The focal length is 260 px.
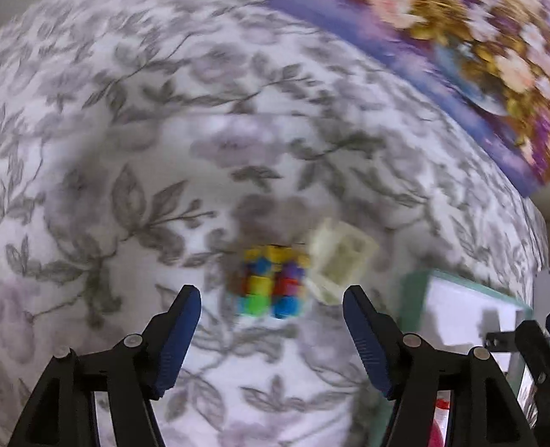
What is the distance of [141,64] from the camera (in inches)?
7.69

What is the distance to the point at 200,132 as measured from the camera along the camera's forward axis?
0.600 feet

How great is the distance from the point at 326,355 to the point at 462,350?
17.2cm

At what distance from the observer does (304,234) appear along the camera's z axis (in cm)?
19.0

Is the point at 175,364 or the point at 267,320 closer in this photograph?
the point at 175,364

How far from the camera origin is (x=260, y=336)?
16.1 cm

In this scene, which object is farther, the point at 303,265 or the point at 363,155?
the point at 363,155

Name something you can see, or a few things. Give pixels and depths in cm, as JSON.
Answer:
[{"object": "green-rimmed white tray", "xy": [478, 292], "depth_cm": 20.7}, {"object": "many-coloured puzzle cube", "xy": [271, 285], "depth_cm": 14.1}, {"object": "flowered bedspread", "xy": [102, 144], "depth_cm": 16.1}]

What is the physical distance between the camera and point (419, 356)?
6.5cm

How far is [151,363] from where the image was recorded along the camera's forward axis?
65 millimetres

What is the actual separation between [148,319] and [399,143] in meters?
0.267

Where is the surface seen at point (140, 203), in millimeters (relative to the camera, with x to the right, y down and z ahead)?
(-94, -14, 163)

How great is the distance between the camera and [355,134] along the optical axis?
22.1 centimetres

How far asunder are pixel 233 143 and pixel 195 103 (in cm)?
5.3

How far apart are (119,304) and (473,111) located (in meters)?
0.487

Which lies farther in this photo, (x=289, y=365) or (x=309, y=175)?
(x=309, y=175)

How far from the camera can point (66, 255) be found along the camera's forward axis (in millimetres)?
137

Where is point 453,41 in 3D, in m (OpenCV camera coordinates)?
(0.241, -0.243, 0.220)
